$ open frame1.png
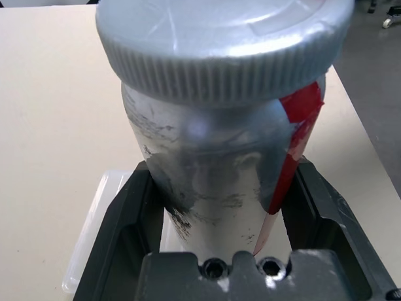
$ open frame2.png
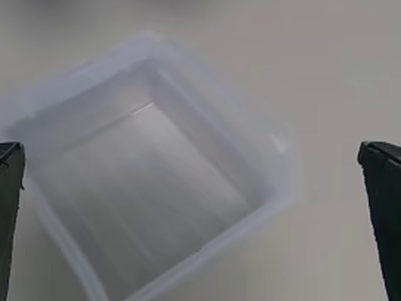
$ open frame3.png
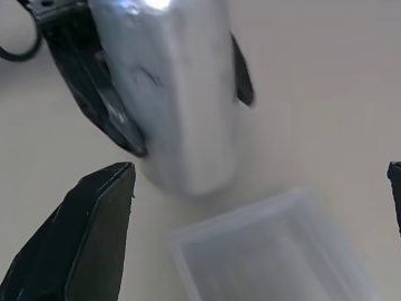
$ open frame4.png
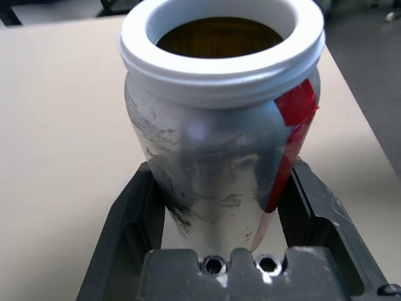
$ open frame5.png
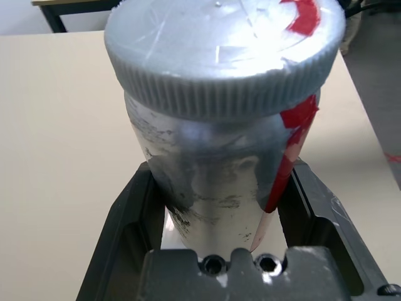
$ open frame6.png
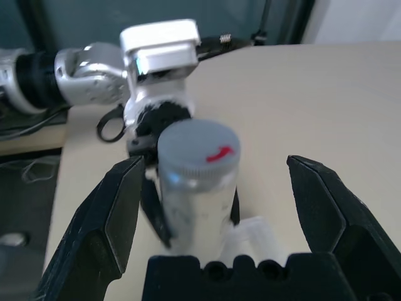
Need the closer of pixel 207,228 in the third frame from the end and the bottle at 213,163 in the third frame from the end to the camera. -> the bottle at 213,163 in the third frame from the end
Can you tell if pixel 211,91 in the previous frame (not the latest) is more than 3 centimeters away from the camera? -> yes
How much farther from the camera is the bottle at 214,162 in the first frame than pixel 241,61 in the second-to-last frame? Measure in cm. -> 2.6 centimeters
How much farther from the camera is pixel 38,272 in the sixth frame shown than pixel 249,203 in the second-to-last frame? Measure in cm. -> 40.8 centimeters
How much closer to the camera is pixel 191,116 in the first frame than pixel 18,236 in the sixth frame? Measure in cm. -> 84.4 centimeters
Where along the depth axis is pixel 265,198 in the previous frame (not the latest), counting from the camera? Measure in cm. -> 8.4 centimeters
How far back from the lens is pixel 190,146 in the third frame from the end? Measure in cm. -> 6.5 centimeters
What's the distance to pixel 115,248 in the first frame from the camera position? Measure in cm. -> 8.1 centimeters
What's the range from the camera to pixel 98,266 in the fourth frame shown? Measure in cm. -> 7.2 centimeters
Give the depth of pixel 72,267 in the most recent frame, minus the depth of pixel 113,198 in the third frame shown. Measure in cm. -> -3.9 centimeters
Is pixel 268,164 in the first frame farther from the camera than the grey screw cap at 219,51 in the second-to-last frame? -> yes
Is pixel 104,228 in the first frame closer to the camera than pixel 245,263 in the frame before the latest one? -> no
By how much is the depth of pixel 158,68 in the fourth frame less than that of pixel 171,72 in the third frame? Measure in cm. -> 12.3 centimeters
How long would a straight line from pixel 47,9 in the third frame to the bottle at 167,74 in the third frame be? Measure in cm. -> 7.4 centimeters
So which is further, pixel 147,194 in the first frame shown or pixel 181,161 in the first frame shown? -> pixel 147,194 in the first frame shown
